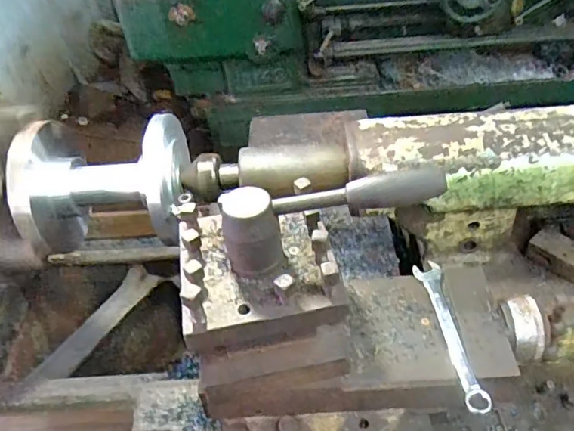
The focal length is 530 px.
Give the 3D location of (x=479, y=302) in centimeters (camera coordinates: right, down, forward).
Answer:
(20.7, 9.4, 56.6)

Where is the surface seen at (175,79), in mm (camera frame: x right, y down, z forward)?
(-427, -521, 2059)

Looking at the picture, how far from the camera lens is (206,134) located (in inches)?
85.15

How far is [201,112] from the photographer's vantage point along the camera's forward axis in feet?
6.979

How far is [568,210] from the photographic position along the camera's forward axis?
0.720 m

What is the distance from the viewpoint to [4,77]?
8.468 ft

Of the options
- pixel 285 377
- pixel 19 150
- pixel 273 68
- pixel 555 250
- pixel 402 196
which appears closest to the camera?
pixel 402 196

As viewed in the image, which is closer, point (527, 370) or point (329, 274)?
point (329, 274)

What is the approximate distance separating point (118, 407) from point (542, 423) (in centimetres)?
52.2

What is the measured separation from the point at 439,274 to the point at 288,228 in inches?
7.75

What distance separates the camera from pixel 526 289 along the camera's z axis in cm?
66.7

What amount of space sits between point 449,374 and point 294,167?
285mm

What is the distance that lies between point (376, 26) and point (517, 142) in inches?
61.77

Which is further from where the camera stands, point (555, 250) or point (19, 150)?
point (555, 250)

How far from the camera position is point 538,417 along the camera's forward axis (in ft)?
1.922

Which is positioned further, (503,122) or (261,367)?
(503,122)

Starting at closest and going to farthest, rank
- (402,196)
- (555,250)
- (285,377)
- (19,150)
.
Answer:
(402,196), (285,377), (19,150), (555,250)

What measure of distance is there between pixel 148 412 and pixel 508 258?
50.4 cm

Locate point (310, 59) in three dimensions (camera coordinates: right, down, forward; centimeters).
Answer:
(8.8, -59.2, 201.6)

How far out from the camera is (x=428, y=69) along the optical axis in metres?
2.177

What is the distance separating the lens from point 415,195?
42.4 centimetres

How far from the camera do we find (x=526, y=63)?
7.419 feet

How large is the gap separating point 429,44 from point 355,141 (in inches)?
66.31
